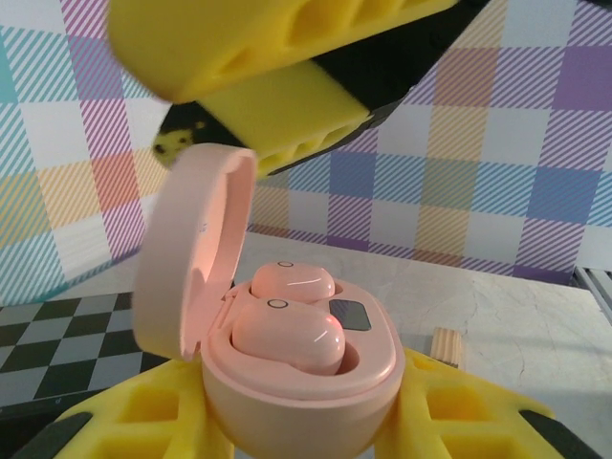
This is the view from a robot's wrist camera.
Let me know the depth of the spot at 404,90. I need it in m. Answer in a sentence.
From the lens, the spot at 404,90 is about 0.120 m away.
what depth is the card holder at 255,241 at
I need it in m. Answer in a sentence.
No card holder in view, so I can't say.
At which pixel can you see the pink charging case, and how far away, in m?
296,396, 0.057 m
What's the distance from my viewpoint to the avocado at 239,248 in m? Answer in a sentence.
I can't tell, because I don't see any avocado.
